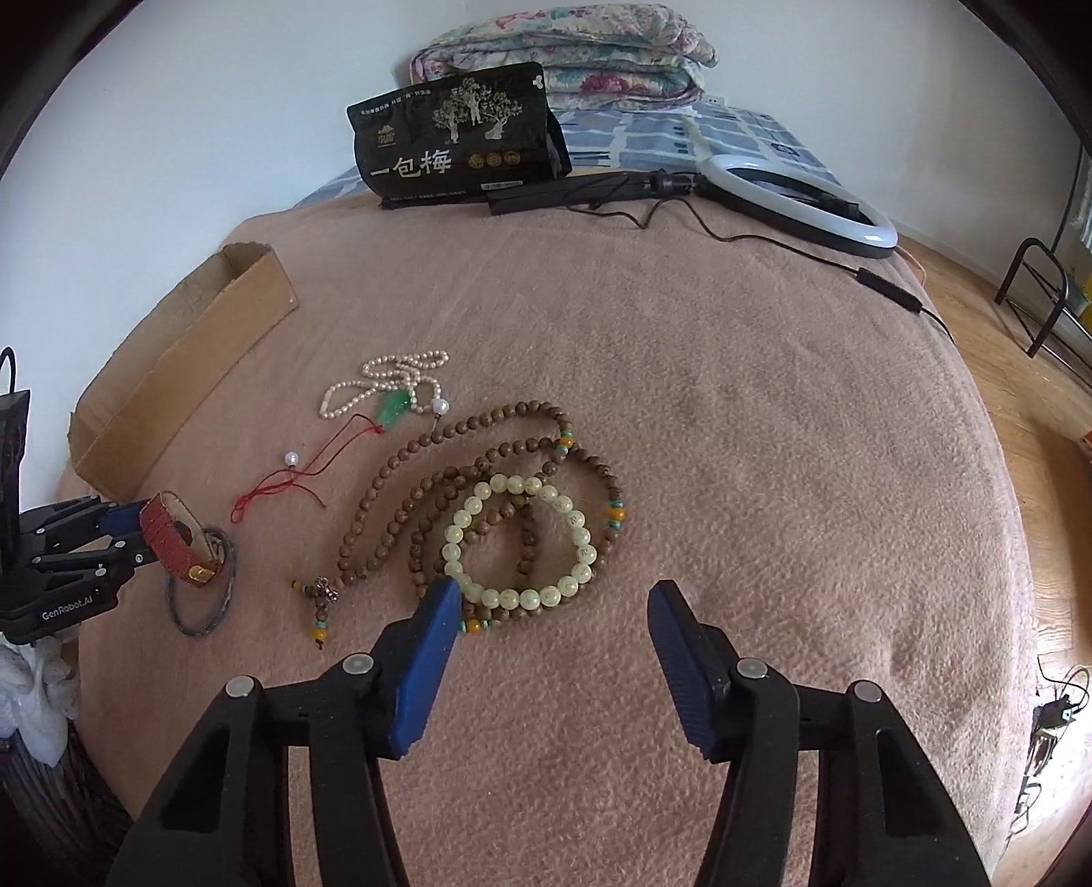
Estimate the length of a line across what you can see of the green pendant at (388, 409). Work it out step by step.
Actual size ≈ 2.5 cm
Edge pixels: (376, 423), (407, 391)
Size in the image = √((407 − 376)² + (423 − 391)²) = 45 px
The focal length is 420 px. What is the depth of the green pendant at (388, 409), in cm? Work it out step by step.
Distance = focal length × actual size ÷ size in the image = 420 × 2.5 ÷ 45 = 23.3 cm
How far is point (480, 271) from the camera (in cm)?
29.7
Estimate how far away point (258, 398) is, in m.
0.251
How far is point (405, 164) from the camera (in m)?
0.350
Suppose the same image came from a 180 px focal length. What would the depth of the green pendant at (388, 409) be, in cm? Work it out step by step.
Distance = focal length × actual size ÷ size in the image = 180 × 2.5 ÷ 45 = 10.0 cm
